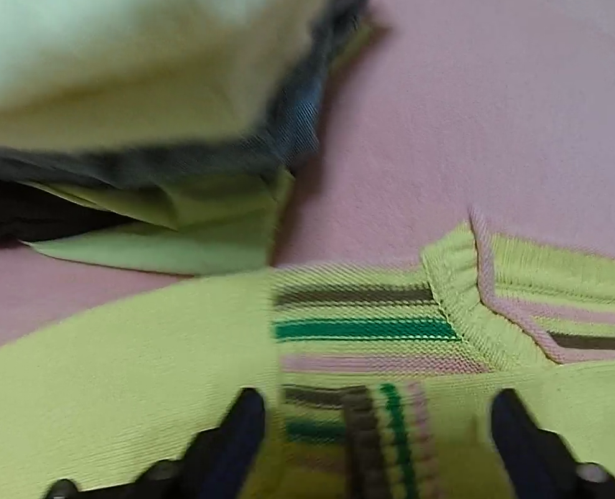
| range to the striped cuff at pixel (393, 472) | 11.3 centimeters |
